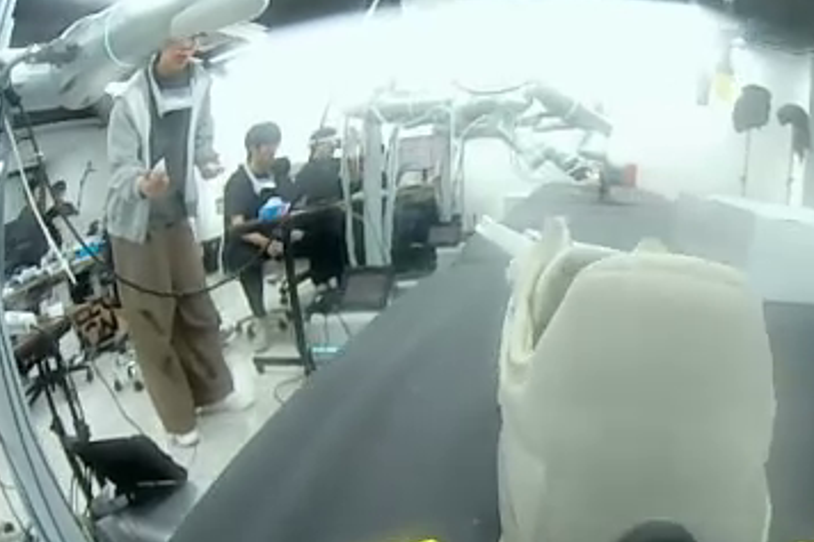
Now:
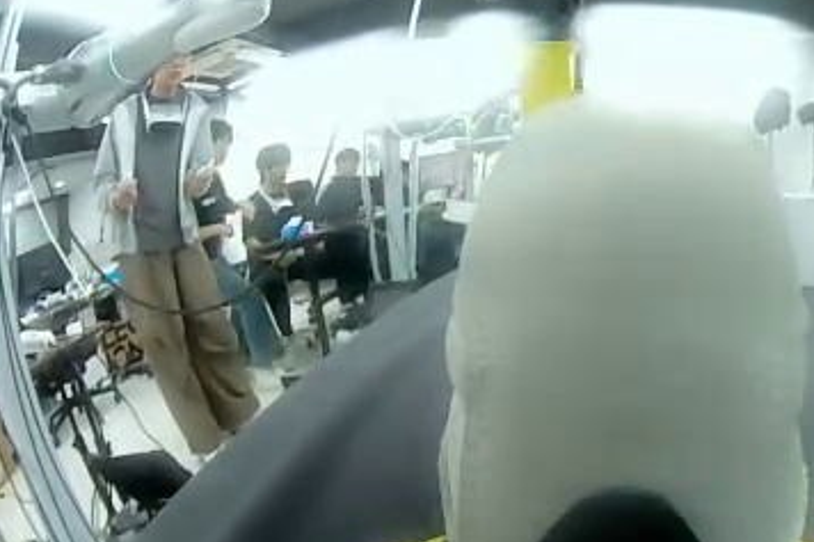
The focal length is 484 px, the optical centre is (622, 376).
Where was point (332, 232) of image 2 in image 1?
[311, 213]
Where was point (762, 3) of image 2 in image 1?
[748, 3]
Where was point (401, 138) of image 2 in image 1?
[382, 122]
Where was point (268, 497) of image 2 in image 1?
[299, 497]
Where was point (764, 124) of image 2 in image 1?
[742, 122]
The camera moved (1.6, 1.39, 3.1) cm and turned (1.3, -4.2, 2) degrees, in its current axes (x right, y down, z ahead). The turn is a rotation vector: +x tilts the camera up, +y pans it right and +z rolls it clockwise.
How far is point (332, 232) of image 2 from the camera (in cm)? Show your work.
Same point in image 1: (311, 213)
Lens distortion: too large to triangulate
Depth ≈ 190.0 cm
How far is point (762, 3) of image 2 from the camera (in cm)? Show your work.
Same point in image 1: (748, 3)
Lens distortion: too large to triangulate
Depth ≈ 367.2 cm
